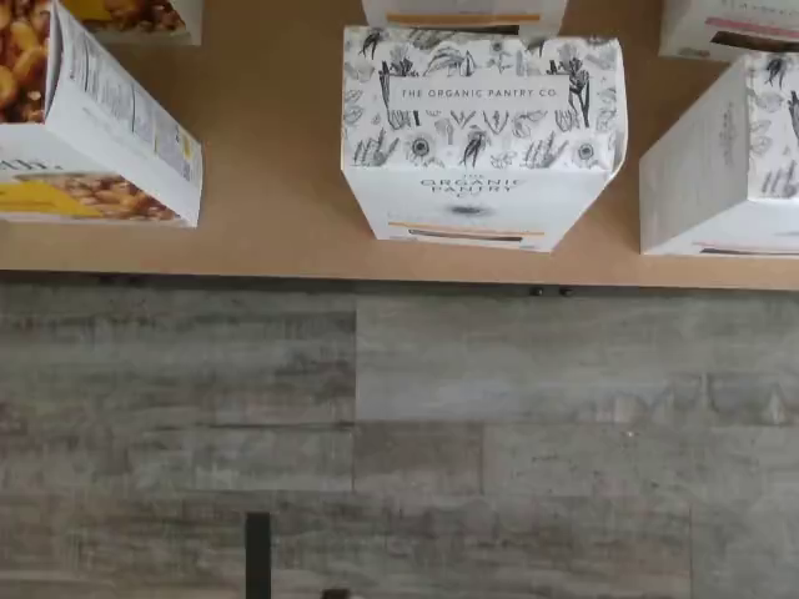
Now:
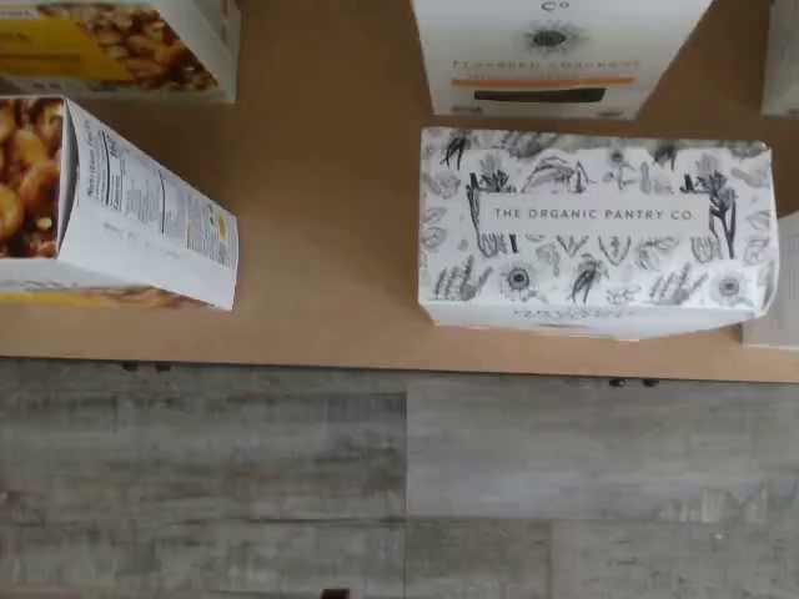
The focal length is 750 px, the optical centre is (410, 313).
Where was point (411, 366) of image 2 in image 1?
[355, 275]
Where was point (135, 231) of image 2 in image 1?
[109, 123]
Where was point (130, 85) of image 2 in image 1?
[108, 25]
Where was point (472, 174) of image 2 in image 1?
[383, 62]
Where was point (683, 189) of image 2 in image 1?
[549, 71]
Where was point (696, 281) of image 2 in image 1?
[559, 147]
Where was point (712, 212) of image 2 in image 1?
[571, 90]
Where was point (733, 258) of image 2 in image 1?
[588, 127]
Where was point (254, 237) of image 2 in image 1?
[216, 163]
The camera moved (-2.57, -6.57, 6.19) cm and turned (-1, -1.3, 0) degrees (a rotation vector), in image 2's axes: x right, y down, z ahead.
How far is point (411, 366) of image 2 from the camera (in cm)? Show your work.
Match in image 1: (355, 275)
Lens distortion: small
With the camera's turn undone = (355, 275) rotated by (1, 1.3, 0) degrees = (372, 262)
Shift in y = 262 - 366 = -104 px
Pixels from centre = 262 - 313 = -51 px
Depth = (focal length · move down - pixels from centre · move ahead) / shift = (750 · (-6.57) - (-51) · 6.19) / (-104) = (-4927.5 - (-315.69)) / (-104) = -4611.81 / (-104) = 44.3 cm
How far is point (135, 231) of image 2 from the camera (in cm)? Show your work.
Match in image 1: (109, 123)
Lens distortion: small
With the camera's turn undone = (109, 123) rotated by (1, 1.3, 0) degrees = (127, 111)
Shift in y = 111 - 231 = -120 px
Pixels from centre = 111 - 313 = -202 px
Depth = (focal length · move down - pixels from centre · move ahead) / shift = (750 · (-6.57) - (-202) · 6.19) / (-120) = (-4927.5 - (-1250.38)) / (-120) = -3677.12 / (-120) = 30.6 cm
